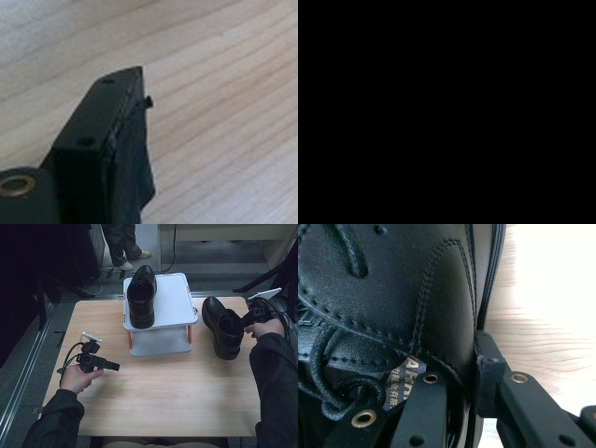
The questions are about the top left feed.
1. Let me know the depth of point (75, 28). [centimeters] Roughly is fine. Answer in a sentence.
Point (75, 28) lies at roughly 14 centimeters from the camera.
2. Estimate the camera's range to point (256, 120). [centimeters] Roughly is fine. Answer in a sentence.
From the viewpoint of this photo, point (256, 120) is 16 centimeters away.
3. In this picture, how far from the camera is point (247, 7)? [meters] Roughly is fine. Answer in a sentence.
The distance from the camera to point (247, 7) is 0.16 meters.
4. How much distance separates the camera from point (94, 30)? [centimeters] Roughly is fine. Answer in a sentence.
The range from the camera to point (94, 30) is 14 centimeters.
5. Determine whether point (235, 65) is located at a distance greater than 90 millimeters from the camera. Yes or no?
yes
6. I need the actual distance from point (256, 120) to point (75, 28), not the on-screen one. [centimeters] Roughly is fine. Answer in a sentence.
From point (256, 120) to point (75, 28) it is 7 centimeters.
